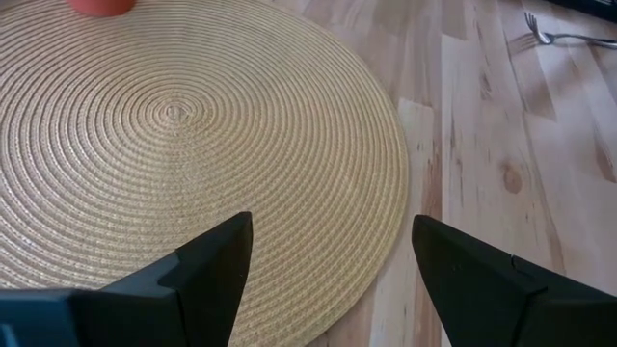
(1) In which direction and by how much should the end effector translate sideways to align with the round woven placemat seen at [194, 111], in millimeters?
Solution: 103 to the left
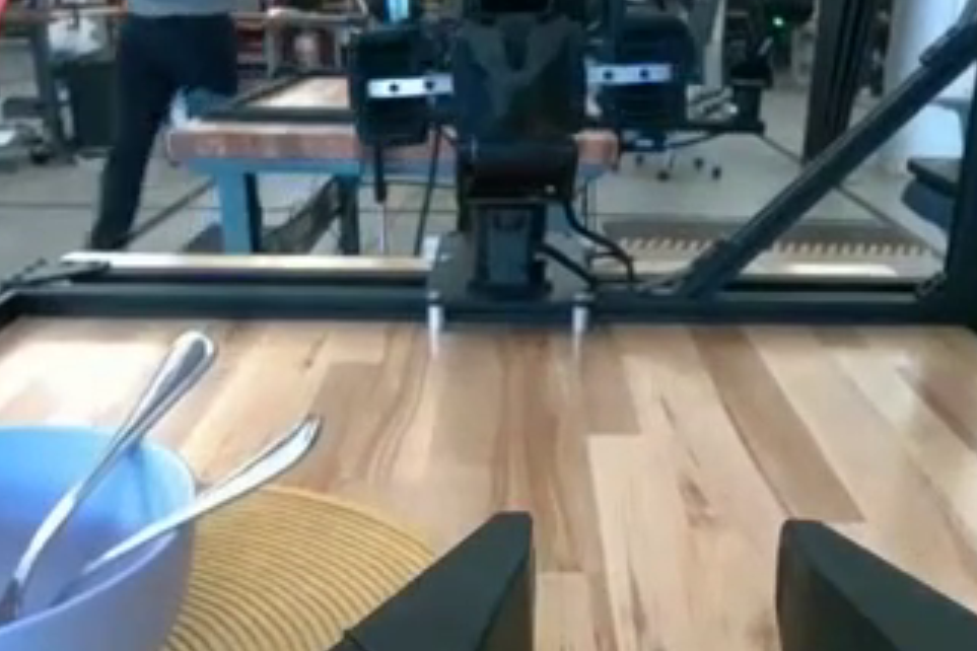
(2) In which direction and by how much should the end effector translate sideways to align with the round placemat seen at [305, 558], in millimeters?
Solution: 138 to the left
